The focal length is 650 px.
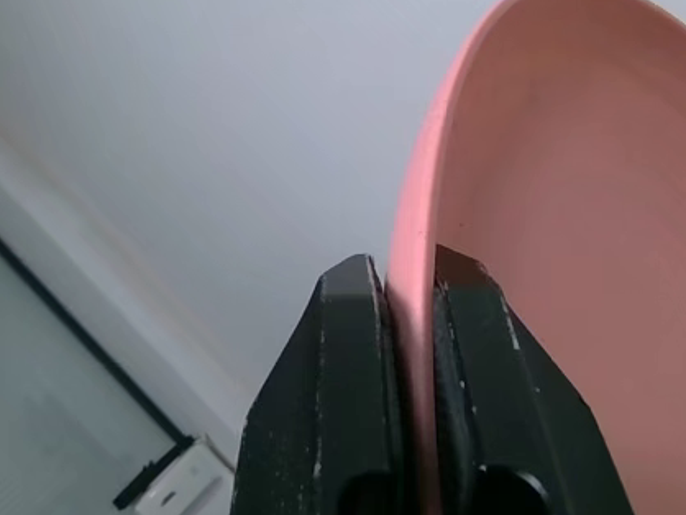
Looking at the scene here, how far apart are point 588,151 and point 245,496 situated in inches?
5.43

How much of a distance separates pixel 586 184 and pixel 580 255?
0.073 ft

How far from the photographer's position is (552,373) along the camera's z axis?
2.67 inches

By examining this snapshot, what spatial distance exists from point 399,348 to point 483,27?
6.3 cm

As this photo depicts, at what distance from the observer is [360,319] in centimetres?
7.1

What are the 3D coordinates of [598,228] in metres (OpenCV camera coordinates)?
(0.064, -0.007, 0.163)

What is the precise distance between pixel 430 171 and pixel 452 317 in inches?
0.88

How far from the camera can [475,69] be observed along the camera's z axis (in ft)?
0.367

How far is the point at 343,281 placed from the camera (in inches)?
3.02

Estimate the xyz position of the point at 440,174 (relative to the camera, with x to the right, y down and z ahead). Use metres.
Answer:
(0.013, -0.011, 0.086)

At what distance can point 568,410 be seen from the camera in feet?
0.214

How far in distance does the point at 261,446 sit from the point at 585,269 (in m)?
0.112

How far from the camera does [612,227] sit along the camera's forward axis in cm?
16.8

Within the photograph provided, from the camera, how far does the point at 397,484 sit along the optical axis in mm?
60

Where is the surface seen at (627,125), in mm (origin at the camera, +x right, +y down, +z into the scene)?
(78, -36, 176)

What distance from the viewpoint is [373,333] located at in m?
0.070

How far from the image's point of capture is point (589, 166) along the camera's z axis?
6.58 inches

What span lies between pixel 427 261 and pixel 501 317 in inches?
0.44
